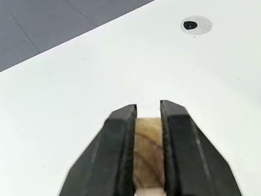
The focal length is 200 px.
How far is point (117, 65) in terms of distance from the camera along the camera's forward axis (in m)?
0.376

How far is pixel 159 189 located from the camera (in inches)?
2.93

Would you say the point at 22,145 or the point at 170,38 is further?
the point at 170,38

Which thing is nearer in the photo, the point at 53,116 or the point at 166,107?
the point at 166,107

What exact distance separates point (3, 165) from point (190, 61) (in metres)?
0.329

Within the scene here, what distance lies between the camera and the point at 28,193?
0.256 meters

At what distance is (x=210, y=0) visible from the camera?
0.463 meters

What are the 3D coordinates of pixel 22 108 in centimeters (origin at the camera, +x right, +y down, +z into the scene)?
(-17.8, 1.7, 34.3)

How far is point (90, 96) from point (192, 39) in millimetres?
225

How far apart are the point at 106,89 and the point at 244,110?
0.212 meters

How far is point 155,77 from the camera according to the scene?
346mm

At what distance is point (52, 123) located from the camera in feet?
1.039

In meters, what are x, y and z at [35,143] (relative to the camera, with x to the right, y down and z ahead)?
(-0.137, 0.066, 0.298)

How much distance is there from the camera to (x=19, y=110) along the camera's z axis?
0.341 meters

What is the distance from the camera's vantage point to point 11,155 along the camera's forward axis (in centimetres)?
29.2

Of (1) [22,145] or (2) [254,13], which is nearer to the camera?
(1) [22,145]

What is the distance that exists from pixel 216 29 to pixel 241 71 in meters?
0.121
